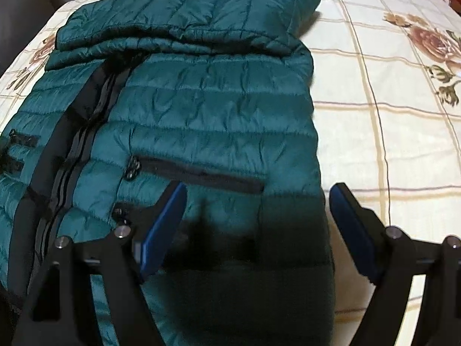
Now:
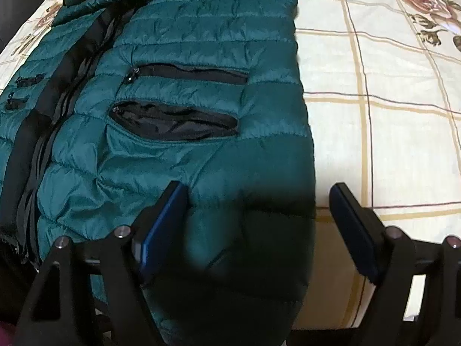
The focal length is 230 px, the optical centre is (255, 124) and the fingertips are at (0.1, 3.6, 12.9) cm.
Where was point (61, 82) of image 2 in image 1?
[55, 157]
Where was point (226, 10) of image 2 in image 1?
[234, 82]
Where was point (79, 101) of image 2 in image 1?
[77, 192]
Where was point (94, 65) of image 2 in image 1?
[88, 143]
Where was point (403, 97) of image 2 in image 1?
[423, 182]
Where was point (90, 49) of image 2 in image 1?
[83, 116]
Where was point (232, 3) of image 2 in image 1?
[241, 72]
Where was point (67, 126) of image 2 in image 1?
[68, 222]
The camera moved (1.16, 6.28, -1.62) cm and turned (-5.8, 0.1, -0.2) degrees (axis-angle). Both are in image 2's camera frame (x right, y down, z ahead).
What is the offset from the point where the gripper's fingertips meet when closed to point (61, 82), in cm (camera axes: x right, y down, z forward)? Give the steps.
In image 1: (55, 157)
Lens distortion: too large to triangulate
Estimated depth ≈ 18.4 cm
Right of the camera ≈ -21.6 cm
Down from the camera ≈ -4.6 cm
Offset = (right, down, depth) - fingertips = (-21.6, -4.6, 18.4) - (0.1, 3.6, 12.9) = (-21.7, -8.2, 5.5) cm
Is that point where the fingertips would close? no
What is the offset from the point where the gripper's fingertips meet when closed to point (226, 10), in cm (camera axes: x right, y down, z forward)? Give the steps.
In image 1: (234, 82)
Lens distortion: too large to triangulate
Estimated depth ≈ 22.8 cm
Right of the camera ≈ -3.2 cm
Down from the camera ≈ -12.4 cm
Offset = (right, down, depth) - fingertips = (-3.2, -12.4, 22.8) - (0.1, 3.6, 12.9) = (-3.3, -16.0, 9.9) cm
Is that point where the fingertips would close? no
